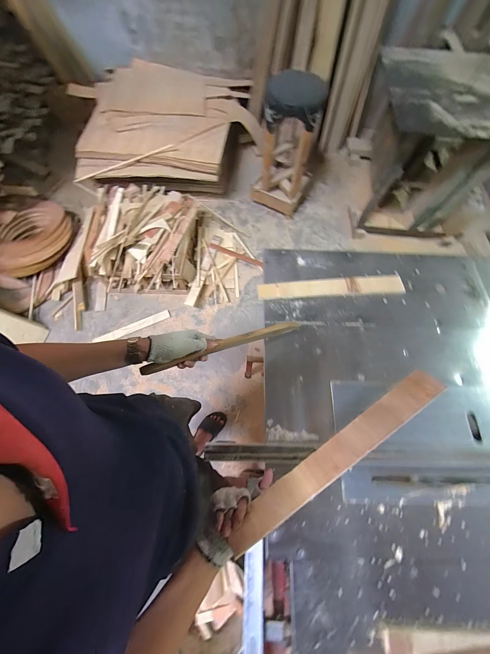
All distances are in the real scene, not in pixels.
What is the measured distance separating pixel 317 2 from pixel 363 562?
2.459 meters

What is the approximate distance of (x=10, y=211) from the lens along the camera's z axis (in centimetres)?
155.1

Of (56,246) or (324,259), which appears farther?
(56,246)

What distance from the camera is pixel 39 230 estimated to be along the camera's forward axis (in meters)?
1.630

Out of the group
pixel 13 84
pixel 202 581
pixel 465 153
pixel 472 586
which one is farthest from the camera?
pixel 13 84

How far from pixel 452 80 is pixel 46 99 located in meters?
2.550

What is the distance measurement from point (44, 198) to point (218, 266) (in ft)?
4.463

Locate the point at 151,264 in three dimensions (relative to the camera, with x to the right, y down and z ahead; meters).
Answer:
(-0.536, -0.358, 1.404)

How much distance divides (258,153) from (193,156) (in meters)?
0.590

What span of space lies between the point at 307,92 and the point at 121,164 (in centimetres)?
117.3

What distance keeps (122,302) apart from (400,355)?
1496 mm

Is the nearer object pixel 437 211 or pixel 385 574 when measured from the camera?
pixel 385 574

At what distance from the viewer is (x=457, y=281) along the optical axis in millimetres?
797

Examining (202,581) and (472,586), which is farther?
(472,586)

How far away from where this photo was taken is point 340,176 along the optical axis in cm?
171.5

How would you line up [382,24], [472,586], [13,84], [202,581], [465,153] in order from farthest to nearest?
[13,84]
[382,24]
[465,153]
[472,586]
[202,581]

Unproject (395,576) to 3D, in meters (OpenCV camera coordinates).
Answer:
(0.334, 0.554, 0.541)

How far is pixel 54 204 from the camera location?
66.82 inches

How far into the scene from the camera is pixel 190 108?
1649mm

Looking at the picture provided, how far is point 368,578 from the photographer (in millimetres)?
540

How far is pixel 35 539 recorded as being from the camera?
0.167 meters

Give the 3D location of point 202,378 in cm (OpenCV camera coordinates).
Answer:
(-23.8, 29.4, 138.1)

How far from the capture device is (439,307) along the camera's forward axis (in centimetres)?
77.4
